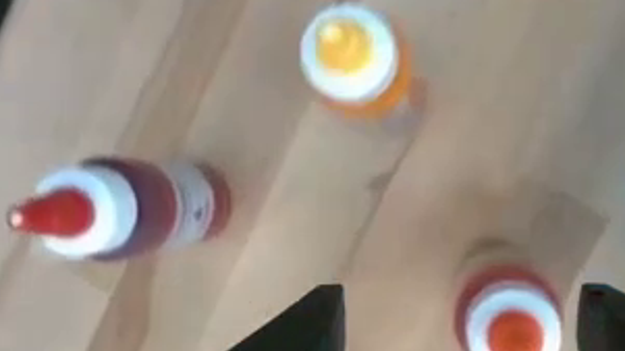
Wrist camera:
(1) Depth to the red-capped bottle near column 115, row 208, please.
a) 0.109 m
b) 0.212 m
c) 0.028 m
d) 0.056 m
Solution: b
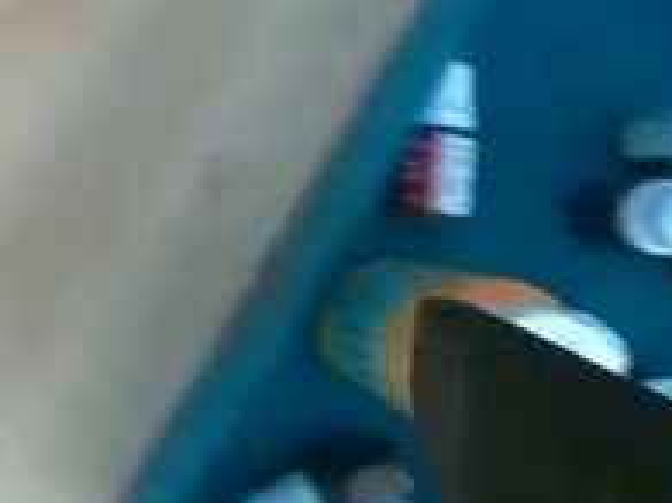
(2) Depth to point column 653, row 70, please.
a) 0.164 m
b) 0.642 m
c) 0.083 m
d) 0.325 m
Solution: d
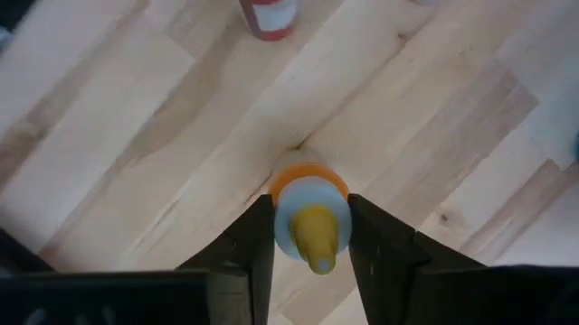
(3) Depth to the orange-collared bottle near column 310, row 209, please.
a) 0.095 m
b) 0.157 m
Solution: a
